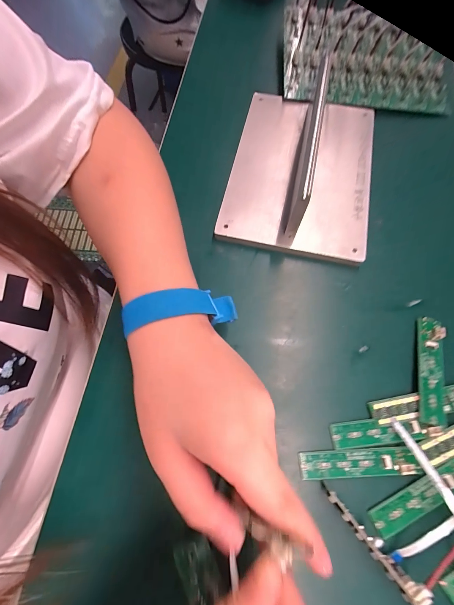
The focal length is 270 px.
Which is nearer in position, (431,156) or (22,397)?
(22,397)

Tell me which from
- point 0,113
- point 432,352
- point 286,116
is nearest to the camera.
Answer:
point 0,113

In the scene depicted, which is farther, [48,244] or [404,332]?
[404,332]

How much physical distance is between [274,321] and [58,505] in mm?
207

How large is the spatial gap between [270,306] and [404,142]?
0.847 ft

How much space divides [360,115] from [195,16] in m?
0.70

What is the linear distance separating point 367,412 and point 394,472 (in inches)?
1.60

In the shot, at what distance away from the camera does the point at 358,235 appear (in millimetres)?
243

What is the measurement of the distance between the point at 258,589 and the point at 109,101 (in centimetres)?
31.8

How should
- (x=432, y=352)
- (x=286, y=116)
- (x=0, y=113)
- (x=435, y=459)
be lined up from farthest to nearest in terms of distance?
(x=286, y=116) → (x=432, y=352) → (x=435, y=459) → (x=0, y=113)

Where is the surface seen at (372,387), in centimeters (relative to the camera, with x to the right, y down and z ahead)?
(11.5, 6.7, 21.1)

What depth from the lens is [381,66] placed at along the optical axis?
30.9 centimetres

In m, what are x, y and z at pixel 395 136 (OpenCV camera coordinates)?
(0.191, -0.188, 0.302)

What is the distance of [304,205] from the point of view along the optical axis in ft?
0.68

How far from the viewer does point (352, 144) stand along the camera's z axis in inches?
11.17

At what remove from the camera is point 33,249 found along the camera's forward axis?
0.513 ft

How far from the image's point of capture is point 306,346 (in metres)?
0.22

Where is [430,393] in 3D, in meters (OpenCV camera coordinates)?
(0.153, 0.068, 0.200)

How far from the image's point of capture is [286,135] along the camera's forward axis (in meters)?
0.29

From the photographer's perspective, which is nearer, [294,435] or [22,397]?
[22,397]

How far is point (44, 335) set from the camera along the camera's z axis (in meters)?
0.17

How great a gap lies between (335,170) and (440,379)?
21.5 cm

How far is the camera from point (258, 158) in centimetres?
29.5
